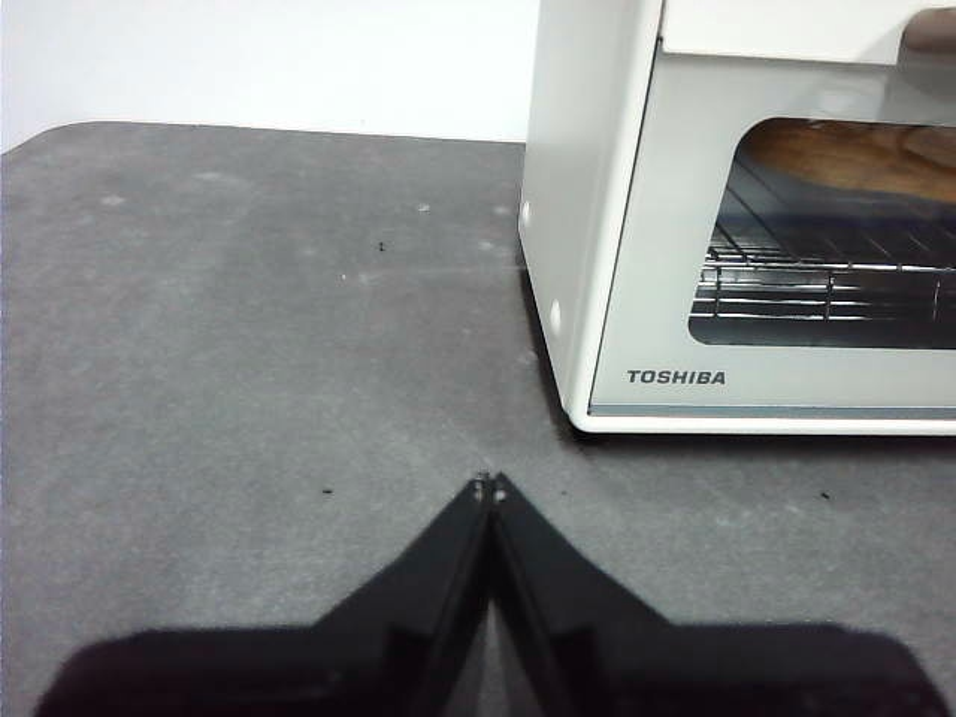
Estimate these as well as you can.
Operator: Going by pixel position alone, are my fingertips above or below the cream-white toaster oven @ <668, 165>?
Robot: In the frame, the fingertips are below the cream-white toaster oven @ <668, 165>.
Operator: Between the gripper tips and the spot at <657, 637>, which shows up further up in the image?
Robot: In the image, the gripper tips appear further up.
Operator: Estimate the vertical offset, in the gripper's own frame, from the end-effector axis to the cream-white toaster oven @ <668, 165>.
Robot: Move 5.2 cm up.
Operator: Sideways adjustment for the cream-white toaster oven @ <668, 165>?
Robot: Best guess: 5.8 cm to the right.
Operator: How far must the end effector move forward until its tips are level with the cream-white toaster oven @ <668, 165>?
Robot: Approx. 12.8 cm.
